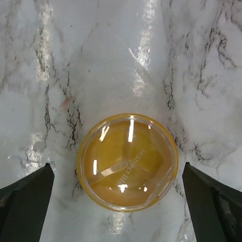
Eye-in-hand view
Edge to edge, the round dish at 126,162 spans 76 mm.
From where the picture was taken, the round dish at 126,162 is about 178 mm away.
